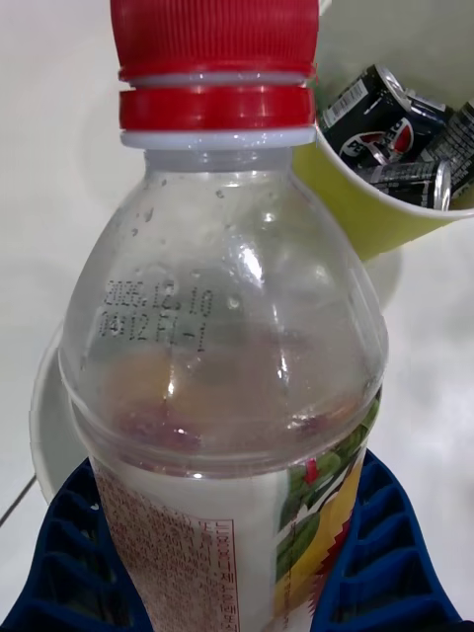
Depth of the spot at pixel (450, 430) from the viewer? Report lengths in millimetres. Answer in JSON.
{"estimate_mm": 478}

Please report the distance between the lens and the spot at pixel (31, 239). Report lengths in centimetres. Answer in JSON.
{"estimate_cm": 45.8}

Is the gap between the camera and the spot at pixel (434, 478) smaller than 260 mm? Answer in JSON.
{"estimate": false}

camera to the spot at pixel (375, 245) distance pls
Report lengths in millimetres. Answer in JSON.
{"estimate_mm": 368}

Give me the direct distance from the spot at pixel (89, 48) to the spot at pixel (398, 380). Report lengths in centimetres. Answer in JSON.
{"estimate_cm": 58.6}

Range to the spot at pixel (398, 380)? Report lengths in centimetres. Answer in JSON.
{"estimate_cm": 48.1}

